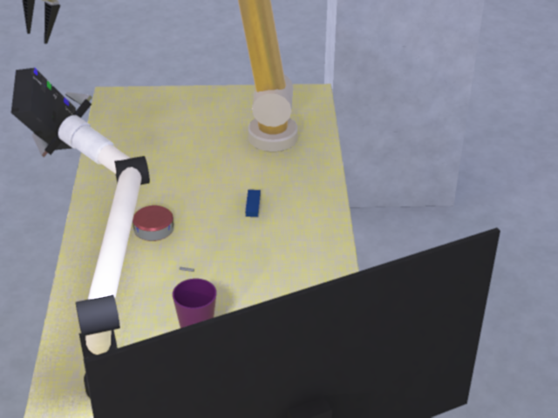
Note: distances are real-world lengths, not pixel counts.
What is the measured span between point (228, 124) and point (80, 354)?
0.799m

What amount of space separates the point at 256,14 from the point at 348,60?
3.616 feet

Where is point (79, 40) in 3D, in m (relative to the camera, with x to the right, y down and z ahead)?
(-0.922, -0.781, 4.496)

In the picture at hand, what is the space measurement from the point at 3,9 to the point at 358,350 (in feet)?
12.806

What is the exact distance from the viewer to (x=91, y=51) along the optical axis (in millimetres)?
4413

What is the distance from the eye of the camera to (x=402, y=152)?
338.1 cm

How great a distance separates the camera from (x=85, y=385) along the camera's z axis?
1675mm

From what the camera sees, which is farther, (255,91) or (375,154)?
(375,154)

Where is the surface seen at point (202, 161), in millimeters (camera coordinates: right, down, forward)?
(-176, -110, 2242)

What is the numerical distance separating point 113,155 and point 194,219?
31.7cm

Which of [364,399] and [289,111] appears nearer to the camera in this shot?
[364,399]

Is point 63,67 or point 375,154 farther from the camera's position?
point 63,67

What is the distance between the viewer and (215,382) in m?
1.218

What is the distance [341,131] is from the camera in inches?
130.51

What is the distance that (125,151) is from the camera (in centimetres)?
227.3

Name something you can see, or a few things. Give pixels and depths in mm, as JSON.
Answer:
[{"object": "box", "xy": [39, 104], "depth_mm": 1843}, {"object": "cup", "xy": [194, 298], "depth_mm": 1800}]

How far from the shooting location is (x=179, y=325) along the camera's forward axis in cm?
182.8

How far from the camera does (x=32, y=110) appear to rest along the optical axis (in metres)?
1.814
